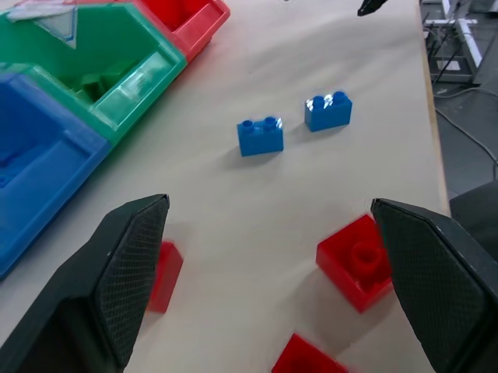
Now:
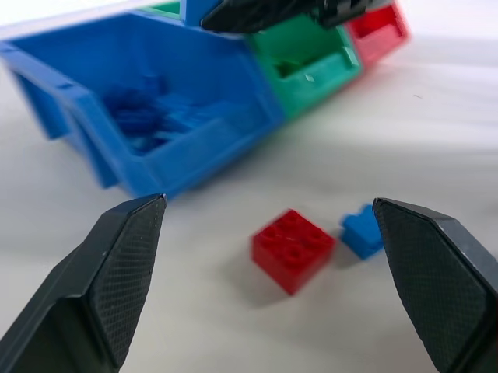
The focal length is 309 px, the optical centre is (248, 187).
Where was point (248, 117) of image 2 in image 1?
[60, 159]
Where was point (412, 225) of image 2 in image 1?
on the gripper
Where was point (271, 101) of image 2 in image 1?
[82, 132]
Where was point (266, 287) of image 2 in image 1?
hidden
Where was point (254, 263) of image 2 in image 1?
hidden
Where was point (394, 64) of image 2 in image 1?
[223, 43]
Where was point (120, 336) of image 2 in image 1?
on the gripper
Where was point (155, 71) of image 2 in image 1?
out of view
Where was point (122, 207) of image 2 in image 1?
on the gripper
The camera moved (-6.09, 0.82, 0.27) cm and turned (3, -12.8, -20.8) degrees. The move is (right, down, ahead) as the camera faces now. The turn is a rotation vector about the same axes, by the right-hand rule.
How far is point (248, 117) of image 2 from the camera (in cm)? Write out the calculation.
Match in image 1: (60, 159)
Lens distortion: small
Without the rotation = (60, 159) rotated by (-3, 12.8, 20.8) degrees = (161, 130)
Disparity in x = 161 - 248 = -87 px
Pixels from centre = 161 - 248 = -87 px
Depth = (focal length · move right - pixels from centre · move ahead) / disparity = (309 · (-6.09) - (-87) · 0.27) / (-87) = (-1881.81 - (-23.49)) / (-87) = -1858.32 / (-87) = 21.4 cm
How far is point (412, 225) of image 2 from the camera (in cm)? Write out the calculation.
Match in image 1: it moves with the camera, so can't triangulate
Depth by eye ≈ 8.1 cm
